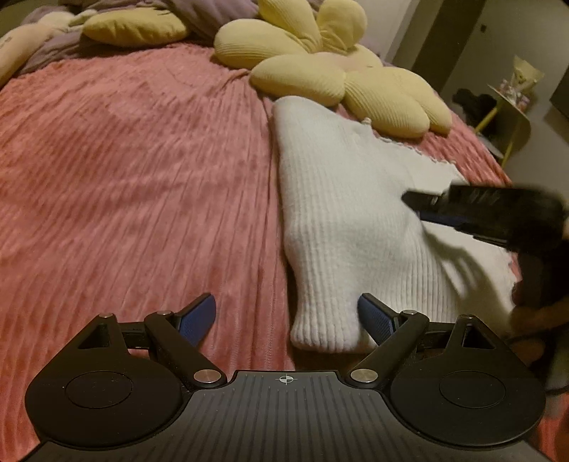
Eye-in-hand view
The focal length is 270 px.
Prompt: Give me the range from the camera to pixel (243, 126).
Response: 0.296 meters.

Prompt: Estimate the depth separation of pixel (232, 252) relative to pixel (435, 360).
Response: 0.125 meters.

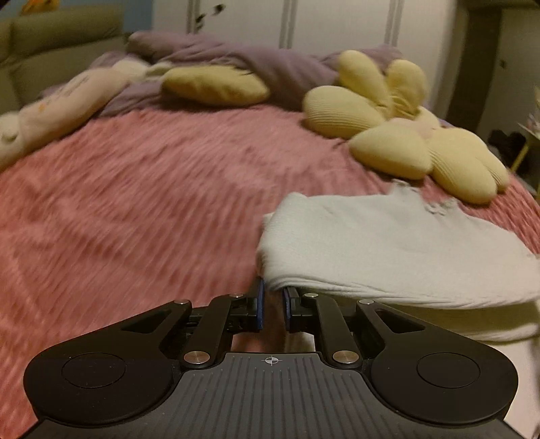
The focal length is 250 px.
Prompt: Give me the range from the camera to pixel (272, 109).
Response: 0.595 meters.

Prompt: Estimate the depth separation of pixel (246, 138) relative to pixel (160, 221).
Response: 0.186 meters.

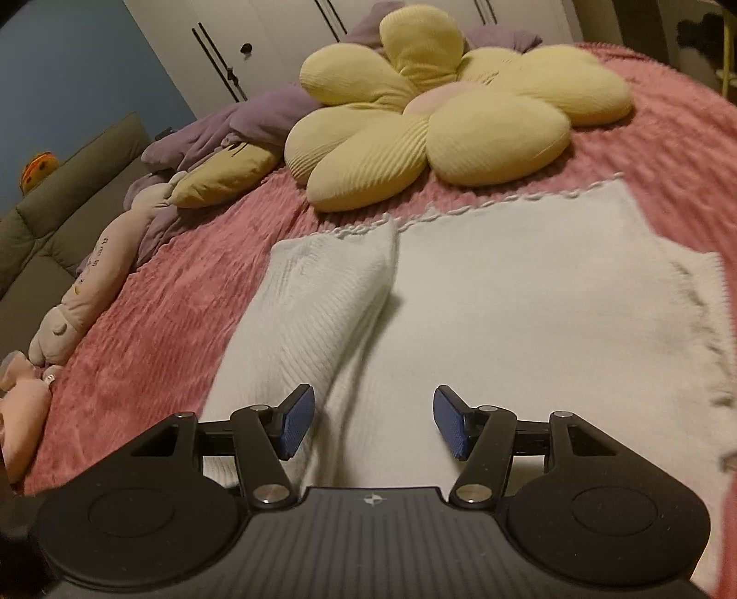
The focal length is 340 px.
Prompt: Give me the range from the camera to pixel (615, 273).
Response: 0.165 meters.

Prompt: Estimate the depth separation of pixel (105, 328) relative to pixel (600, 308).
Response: 0.430 meters.

